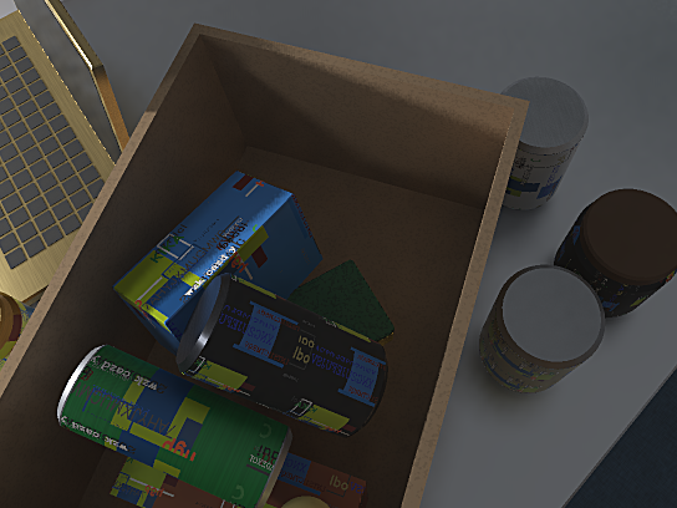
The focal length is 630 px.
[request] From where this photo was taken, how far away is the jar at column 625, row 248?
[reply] Close to 46.0 cm.
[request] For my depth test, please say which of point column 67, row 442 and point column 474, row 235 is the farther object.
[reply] Point column 474, row 235 is deeper.
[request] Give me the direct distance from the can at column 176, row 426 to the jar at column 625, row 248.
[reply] I get 33.4 cm.
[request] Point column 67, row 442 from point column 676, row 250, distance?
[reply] Close to 46.7 cm.
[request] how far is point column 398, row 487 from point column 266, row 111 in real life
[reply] 33.0 cm or so.
